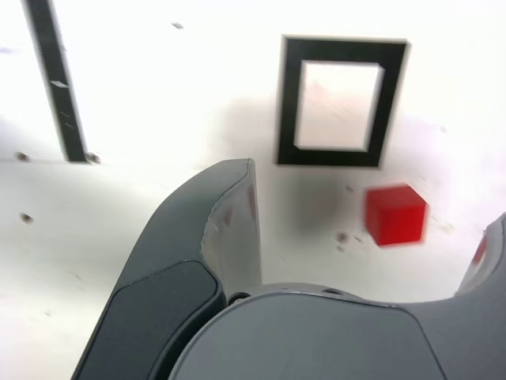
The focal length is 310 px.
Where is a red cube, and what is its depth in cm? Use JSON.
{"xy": [395, 215], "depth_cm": 25.7}
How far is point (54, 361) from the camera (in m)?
0.407
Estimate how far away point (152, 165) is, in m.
0.280
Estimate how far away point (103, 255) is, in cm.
32.7
